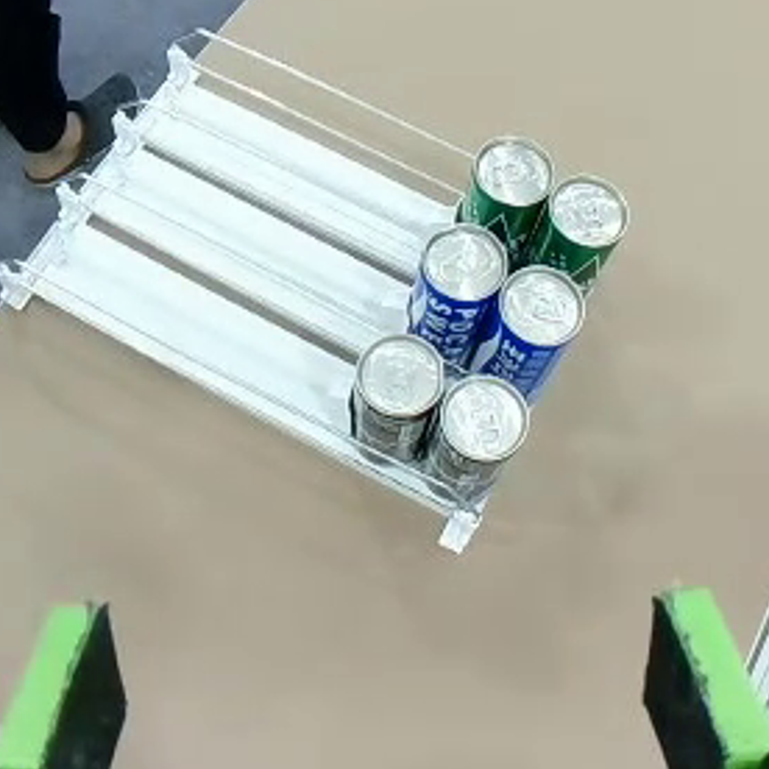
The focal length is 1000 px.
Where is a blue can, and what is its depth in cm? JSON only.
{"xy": [458, 280], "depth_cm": 58.9}
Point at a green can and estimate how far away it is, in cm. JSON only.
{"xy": [589, 213], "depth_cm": 61.6}
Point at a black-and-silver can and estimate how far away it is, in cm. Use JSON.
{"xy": [483, 422], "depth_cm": 57.2}
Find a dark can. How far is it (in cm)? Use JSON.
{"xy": [539, 307], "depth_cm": 58.4}
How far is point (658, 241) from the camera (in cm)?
77.5
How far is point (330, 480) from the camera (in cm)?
67.7
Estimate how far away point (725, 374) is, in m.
0.733
